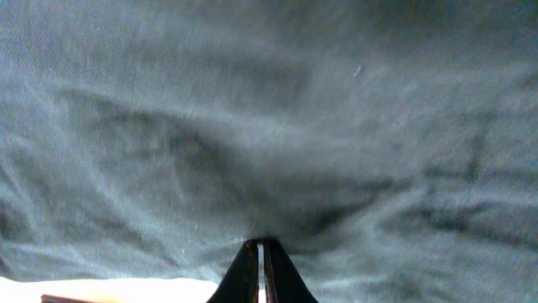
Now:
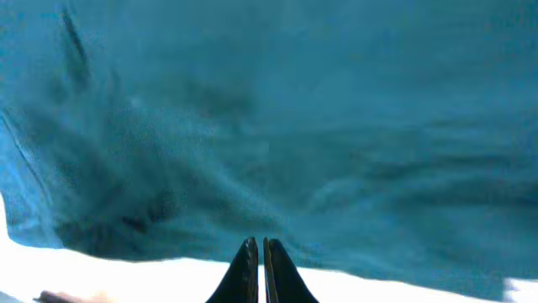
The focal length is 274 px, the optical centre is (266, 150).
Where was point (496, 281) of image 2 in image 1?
out of view
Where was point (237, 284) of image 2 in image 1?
on the gripper
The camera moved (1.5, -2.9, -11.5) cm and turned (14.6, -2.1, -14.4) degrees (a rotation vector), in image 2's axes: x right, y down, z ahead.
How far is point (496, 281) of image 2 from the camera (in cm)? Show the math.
In image 1: out of view, so can't triangulate
Depth by eye ≈ 14.8 cm
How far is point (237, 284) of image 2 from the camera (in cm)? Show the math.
In image 1: it moves with the camera, so can't triangulate
Depth by eye ≈ 6.2 cm
